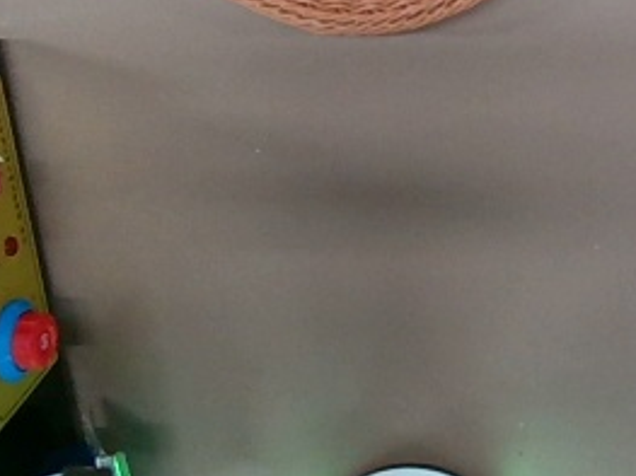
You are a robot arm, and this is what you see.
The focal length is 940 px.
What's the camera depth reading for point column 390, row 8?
56.7 centimeters
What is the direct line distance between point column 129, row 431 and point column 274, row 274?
20.2 centimeters
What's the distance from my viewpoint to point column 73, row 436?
80.5 centimeters
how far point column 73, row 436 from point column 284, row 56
36.6 centimeters
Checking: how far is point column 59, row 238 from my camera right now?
74.7 centimeters
